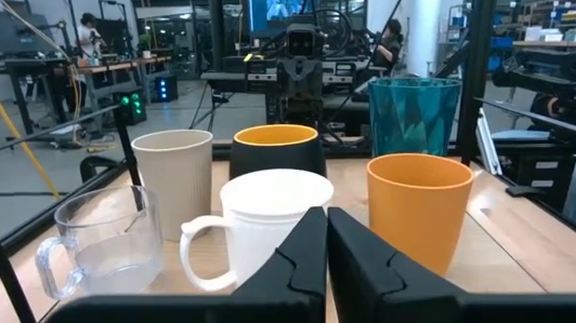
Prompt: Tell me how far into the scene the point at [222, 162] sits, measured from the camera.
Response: 77.7 cm

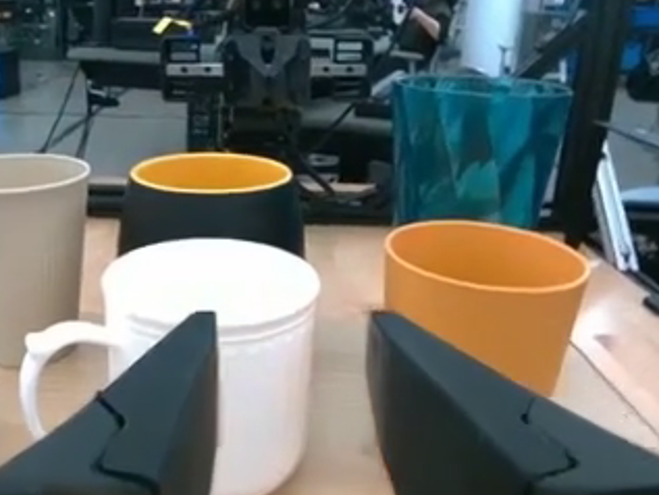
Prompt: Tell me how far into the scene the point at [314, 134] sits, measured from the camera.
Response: 112.1 cm

